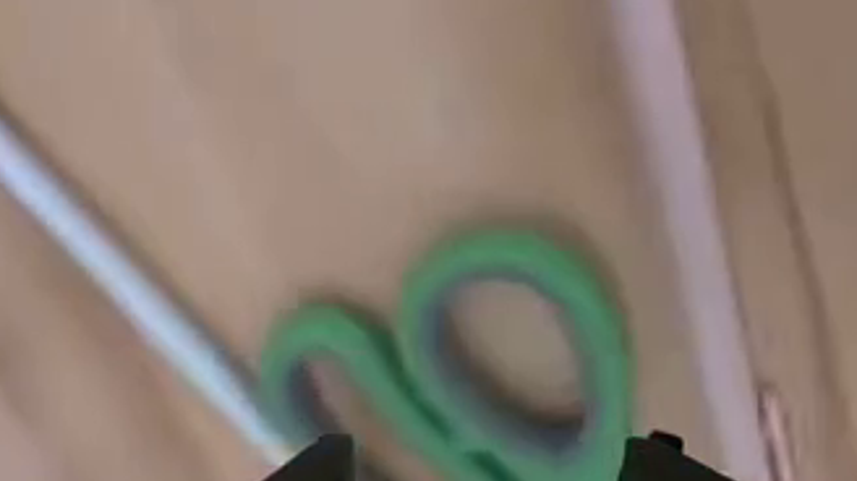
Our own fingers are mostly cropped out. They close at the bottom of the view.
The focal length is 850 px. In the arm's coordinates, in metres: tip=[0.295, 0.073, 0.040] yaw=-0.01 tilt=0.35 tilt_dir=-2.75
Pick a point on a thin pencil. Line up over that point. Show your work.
Thin pencil: at (667, 163)
Spot straight below the gripper: (564, 310)
Error right in the image ~ 0.014 m
Error up in the image ~ 0.027 m
Image right, in the arm's axes = (cos(yaw), sin(yaw)) = (cos(-0.01), sin(-0.01)) = (1.000, -0.010)
Image up, in the arm's axes = (-sin(yaw), cos(yaw)) = (0.010, 1.000)
Move = error right * image right + error up * image up = 0.014 * (1.000, -0.010) + 0.027 * (0.010, 1.000) = (0.014, 0.027) m
Goal = tip + move = (0.295, 0.073) + (0.014, 0.027) = (0.309, 0.100) m
Distance to move = sqrt(0.014**2 + 0.027**2) = 0.030 m
Lined up already (within 0.02 m)? 0.030 >= 0.02, so no
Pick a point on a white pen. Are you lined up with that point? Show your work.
White pen: at (124, 281)
Spot straight below the gripper: (564, 310)
Error right in the image ~ -0.089 m
Error up in the image ~ -0.006 m (as if seen from straight overhead; perspective puts the point's pixel above the landing spot)
Image right, in the arm's axes = (cos(yaw), sin(yaw)) = (cos(-0.01), sin(-0.01)) = (1.000, -0.010)
Image up, in the arm's axes = (-sin(yaw), cos(yaw)) = (0.010, 1.000)
Move = error right * image right + error up * image up = -0.089 * (1.000, -0.010) + (-0.006) * (0.010, 1.000) = (-0.089, -0.005) m
Goal = tip + move = (0.295, 0.073) + (-0.089, -0.005) = (0.206, 0.068) m
Distance to move = sqrt((-0.089)**2 + (-0.005)**2) = 0.089 m
Lined up (within 0.02 m)? 0.089 >= 0.02, so no
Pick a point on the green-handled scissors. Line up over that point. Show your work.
Green-handled scissors: at (487, 453)
Spot straight below the gripper: (564, 310)
Error right in the image ~ -0.012 m
Error up in the image ~ -0.032 m
Image right, in the arm's axes = (cos(yaw), sin(yaw)) = (cos(-0.01), sin(-0.01)) = (1.000, -0.010)
Image up, in the arm's axes = (-sin(yaw), cos(yaw)) = (0.010, 1.000)
Move = error right * image right + error up * image up = -0.012 * (1.000, -0.010) + (-0.032) * (0.010, 1.000) = (-0.012, -0.032) m
Goal = tip + move = (0.295, 0.073) + (-0.012, -0.032) = (0.283, 0.041) m
Distance to move = sqrt((-0.012)**2 + (-0.032)**2) = 0.034 m
Lined up already (within 0.02 m)? 0.034 >= 0.02, so no
